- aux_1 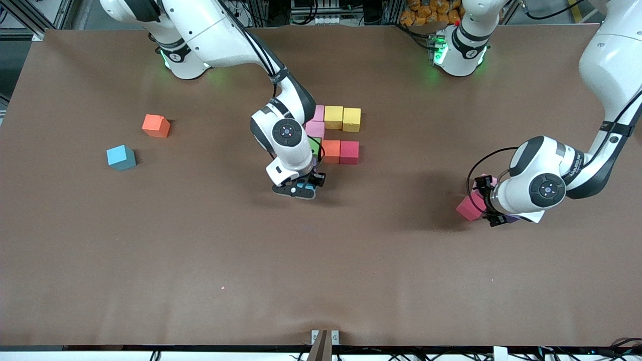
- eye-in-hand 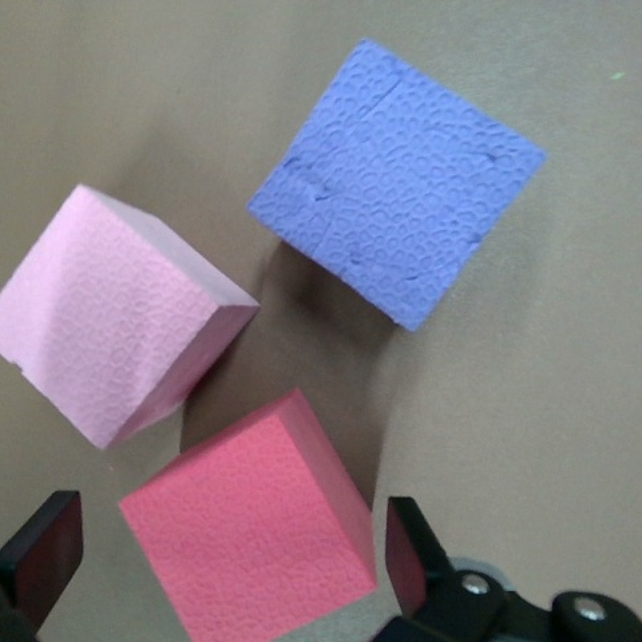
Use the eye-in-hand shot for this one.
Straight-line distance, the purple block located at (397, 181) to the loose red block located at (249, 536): 0.113 m.
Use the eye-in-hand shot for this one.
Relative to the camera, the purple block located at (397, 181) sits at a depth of 0.145 m.
